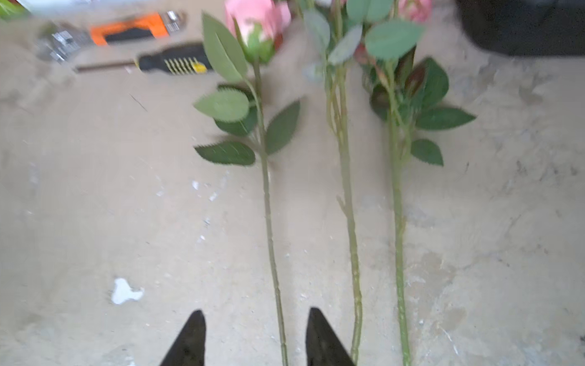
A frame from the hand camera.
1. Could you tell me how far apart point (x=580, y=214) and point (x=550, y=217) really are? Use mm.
20 mm
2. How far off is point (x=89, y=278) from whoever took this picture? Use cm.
24.8 cm
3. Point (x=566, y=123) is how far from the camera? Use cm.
26.4 cm
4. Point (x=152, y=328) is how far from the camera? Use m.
0.237 m
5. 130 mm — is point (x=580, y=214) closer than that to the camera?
no
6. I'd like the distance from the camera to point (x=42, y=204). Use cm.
26.8 cm
